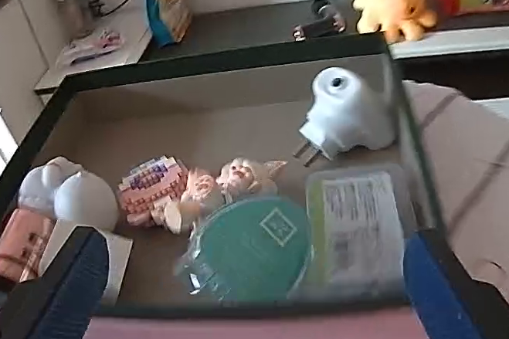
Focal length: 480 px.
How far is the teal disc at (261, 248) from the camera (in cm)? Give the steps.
True size ≈ 6.2 cm
Endpoints: (188, 248), (310, 248)
Size in the image = 310 - 188 = 122 px
Distance = focal length * true size / size in the image = 480 * 6.2 / 122 = 24.4 cm
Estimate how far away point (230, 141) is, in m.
0.371
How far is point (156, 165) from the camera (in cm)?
32.3
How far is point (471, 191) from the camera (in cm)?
28.0
